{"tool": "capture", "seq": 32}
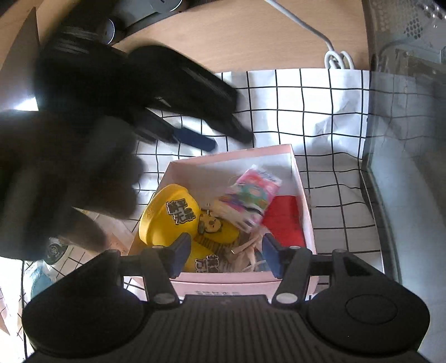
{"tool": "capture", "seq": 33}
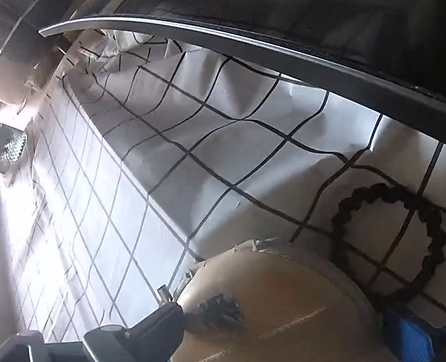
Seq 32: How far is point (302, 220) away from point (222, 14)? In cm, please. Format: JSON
{"answer_cm": 31.8}

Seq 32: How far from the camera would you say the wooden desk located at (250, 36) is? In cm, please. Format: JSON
{"answer_cm": 25.2}

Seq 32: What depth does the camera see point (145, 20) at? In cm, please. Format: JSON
{"answer_cm": 25.0}

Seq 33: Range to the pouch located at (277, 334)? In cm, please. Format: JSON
{"answer_cm": 11.7}

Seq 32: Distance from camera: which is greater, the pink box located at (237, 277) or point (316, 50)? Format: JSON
{"answer": "point (316, 50)"}

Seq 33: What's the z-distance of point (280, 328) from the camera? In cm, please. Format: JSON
{"answer_cm": 11.7}

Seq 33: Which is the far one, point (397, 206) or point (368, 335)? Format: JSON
{"answer": "point (397, 206)"}

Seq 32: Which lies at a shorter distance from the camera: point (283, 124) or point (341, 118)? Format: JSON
{"answer": "point (341, 118)"}

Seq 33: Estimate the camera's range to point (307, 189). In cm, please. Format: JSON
{"answer_cm": 17.2}

